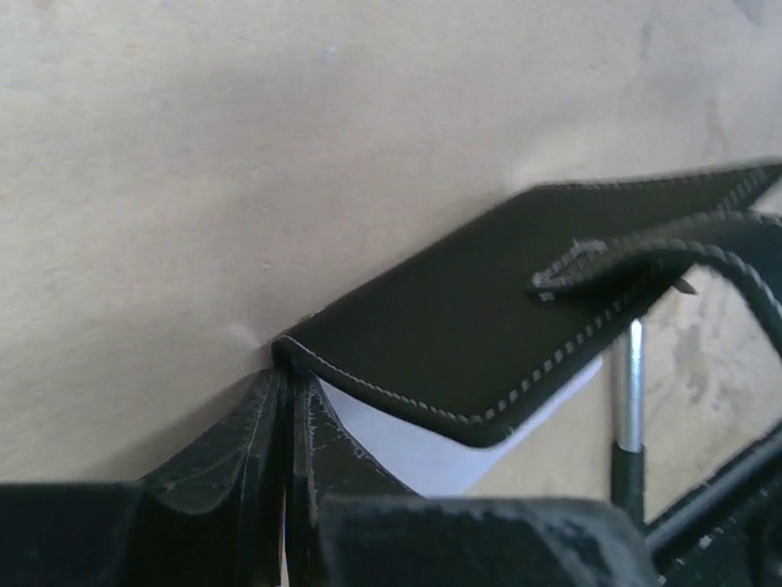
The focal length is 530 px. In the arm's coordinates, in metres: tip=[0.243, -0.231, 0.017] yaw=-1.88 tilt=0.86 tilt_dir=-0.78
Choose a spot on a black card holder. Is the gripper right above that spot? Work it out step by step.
Black card holder: pixel (444, 345)
Where the gripper would land: (288, 384)
Error right in the picture ≈ 0.021 m
Error up in the picture ≈ 0.016 m
Picture right, in the arm's axes = (cos(yaw), sin(yaw)) = (cos(-1.88), sin(-1.88)) = (-0.304, -0.953)
Picture up, in the arm's axes = (-sin(yaw), cos(yaw)) = (0.953, -0.304)
Move = error right × picture right + error up × picture up = 0.021 × (-0.304, -0.953) + 0.016 × (0.953, -0.304) = (0.009, -0.025) m
Goal = tip + move = (0.243, -0.231) + (0.009, -0.025) = (0.252, -0.256) m
Length of the move = √(0.009² + (-0.025)²) = 0.027 m
Lined up (within 0.02 m)? 0.027 ≥ 0.02, so no
